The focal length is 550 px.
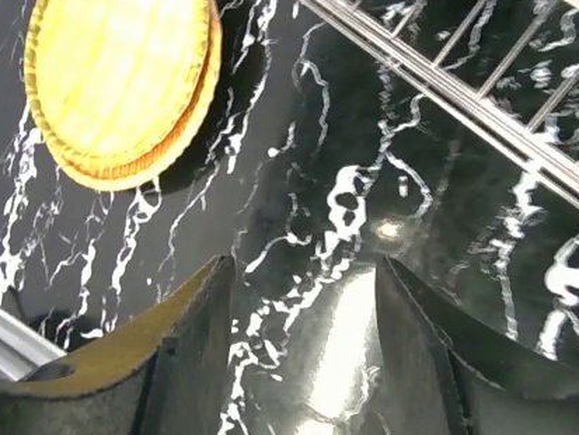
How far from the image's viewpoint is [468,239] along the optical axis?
29.4cm

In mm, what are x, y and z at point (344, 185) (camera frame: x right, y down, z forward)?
(33, -19, 332)

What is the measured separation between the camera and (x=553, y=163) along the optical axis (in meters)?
0.276

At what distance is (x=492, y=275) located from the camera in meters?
0.286

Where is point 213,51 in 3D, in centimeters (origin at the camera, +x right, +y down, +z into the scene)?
(-5.0, -10.9, 35.8)

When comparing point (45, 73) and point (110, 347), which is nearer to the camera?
point (110, 347)

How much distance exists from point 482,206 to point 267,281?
0.141m

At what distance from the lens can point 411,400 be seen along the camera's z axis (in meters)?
0.103

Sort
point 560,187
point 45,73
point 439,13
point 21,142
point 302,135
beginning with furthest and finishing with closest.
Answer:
point 21,142 → point 45,73 → point 302,135 → point 439,13 → point 560,187

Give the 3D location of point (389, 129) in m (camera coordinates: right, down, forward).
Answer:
(0.059, -0.052, 0.321)

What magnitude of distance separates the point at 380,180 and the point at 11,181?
340 mm

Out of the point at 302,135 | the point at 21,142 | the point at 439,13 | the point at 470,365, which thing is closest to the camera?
the point at 470,365

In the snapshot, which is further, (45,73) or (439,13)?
(45,73)

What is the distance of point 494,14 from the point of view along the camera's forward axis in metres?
0.296

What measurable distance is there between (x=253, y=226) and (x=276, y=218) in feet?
0.061

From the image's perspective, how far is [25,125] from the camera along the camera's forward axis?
0.485 meters

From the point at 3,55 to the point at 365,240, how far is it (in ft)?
1.301

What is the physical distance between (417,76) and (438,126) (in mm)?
33

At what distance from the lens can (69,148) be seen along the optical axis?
1.349 ft

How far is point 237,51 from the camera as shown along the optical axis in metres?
0.380

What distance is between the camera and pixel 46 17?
43.1 cm

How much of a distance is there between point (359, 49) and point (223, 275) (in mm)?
238

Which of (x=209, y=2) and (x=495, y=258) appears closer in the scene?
(x=495, y=258)
